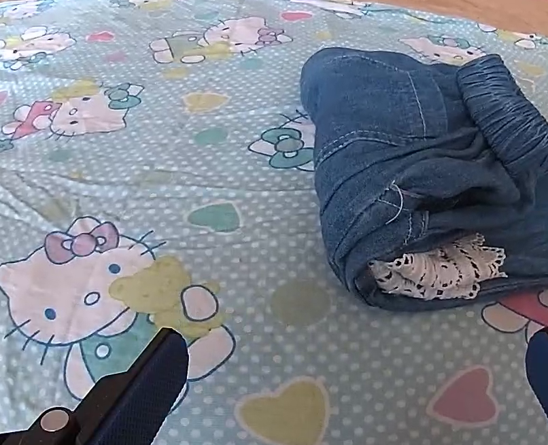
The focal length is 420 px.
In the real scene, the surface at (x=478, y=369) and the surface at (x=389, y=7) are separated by 0.433 m, point to point.
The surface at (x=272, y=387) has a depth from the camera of 0.164 m.
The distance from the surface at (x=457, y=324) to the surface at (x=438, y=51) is 0.324 m.
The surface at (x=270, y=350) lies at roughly 0.174 m from the camera.
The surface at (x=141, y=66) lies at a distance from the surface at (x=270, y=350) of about 0.280 m.
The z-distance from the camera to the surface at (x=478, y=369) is 0.162 m.
